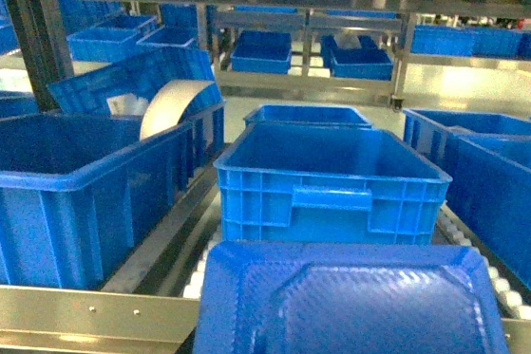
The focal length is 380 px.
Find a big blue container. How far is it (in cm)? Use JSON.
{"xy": [297, 183], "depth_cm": 49.5}
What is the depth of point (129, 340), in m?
0.505
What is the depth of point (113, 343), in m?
0.504
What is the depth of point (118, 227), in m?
0.555
